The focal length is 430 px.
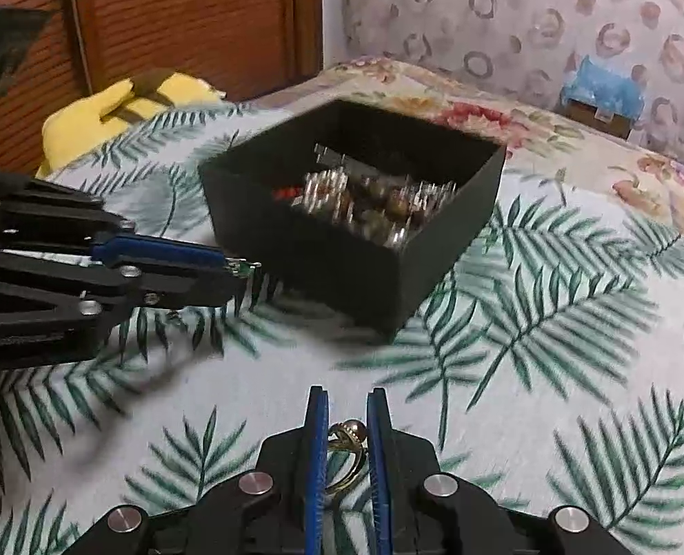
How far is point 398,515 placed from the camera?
71 mm

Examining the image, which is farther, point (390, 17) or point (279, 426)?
point (390, 17)

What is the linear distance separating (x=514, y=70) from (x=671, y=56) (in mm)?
791

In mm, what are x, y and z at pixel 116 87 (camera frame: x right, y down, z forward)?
(-395, -338, 619)

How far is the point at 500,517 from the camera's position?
0.217 feet

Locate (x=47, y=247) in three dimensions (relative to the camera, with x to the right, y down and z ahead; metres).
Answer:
(-0.126, -0.014, 0.150)

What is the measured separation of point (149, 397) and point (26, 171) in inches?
34.23

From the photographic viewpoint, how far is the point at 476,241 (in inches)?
10.00

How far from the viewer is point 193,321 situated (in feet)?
0.693

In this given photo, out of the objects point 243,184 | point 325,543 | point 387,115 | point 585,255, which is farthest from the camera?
point 387,115

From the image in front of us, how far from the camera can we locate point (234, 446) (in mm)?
161

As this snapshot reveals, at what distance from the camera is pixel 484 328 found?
20.4 cm

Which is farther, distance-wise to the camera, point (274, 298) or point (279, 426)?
point (274, 298)

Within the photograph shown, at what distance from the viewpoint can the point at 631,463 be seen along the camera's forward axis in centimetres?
14.3

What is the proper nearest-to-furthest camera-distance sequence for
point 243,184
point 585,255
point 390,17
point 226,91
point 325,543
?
point 325,543 < point 243,184 < point 585,255 < point 226,91 < point 390,17

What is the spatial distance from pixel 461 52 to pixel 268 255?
205.5 cm

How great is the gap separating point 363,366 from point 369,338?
17 millimetres

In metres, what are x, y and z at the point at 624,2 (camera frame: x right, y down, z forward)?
(1.216, -1.223, 1.250)

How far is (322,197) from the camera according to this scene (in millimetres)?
263

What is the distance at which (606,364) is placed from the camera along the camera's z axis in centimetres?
18.2

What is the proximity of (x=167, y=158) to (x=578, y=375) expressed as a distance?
0.358m

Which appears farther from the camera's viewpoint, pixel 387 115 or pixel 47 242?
pixel 387 115

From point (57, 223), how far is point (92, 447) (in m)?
0.099
